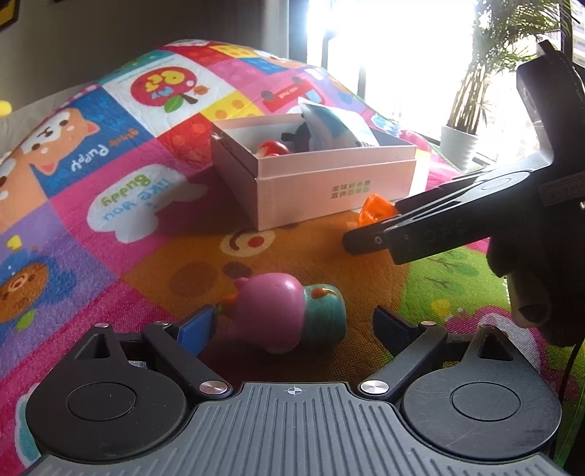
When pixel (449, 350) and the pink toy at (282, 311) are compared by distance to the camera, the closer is pixel (449, 350).
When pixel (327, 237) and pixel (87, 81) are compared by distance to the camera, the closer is pixel (327, 237).
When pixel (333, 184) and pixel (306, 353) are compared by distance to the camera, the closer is pixel (306, 353).
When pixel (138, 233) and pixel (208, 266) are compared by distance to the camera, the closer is pixel (208, 266).
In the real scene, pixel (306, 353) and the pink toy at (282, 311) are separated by 43 mm, point to point.
